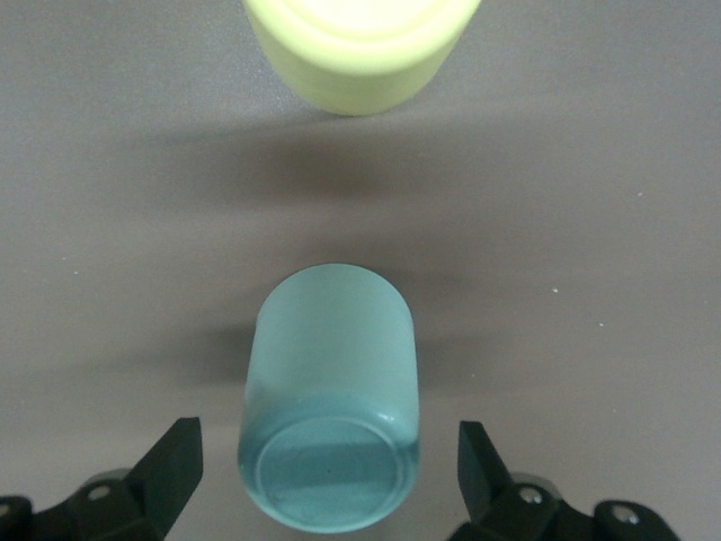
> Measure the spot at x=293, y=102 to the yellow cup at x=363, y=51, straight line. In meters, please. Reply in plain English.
Straight-line distance, the spot at x=293, y=102 to the yellow cup at x=363, y=51: 0.08m.
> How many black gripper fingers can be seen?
There are two black gripper fingers.
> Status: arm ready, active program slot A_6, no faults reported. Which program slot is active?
A_6
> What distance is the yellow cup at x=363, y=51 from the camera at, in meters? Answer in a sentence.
The yellow cup at x=363, y=51 has a depth from the camera of 0.09m.
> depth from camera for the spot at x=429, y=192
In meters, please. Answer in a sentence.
The spot at x=429, y=192 has a depth from the camera of 0.19m.
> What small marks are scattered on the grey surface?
tiny white specks
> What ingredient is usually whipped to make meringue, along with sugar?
egg whites
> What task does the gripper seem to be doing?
reaching to grasp a cup
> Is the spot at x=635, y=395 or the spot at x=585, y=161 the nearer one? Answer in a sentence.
Weighing the spot at x=635, y=395 against the spot at x=585, y=161 for camera distance, the nearer is the spot at x=585, y=161.
